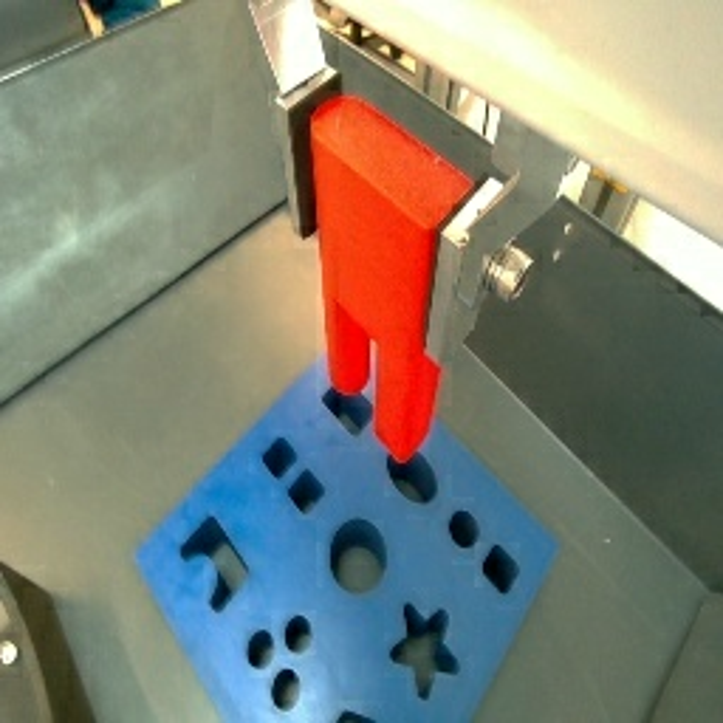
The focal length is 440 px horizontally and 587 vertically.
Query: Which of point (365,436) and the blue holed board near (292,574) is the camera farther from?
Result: point (365,436)
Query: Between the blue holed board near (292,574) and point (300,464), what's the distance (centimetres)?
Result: ~6.6 cm
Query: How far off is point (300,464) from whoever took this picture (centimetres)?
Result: ~35.9 cm
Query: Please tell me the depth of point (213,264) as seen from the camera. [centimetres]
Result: ~53.0 cm
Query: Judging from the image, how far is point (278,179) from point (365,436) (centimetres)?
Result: ~32.3 cm
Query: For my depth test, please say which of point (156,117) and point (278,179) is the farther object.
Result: point (278,179)
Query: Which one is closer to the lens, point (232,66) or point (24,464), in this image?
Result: point (24,464)
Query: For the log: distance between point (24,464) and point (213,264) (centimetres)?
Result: ~24.5 cm
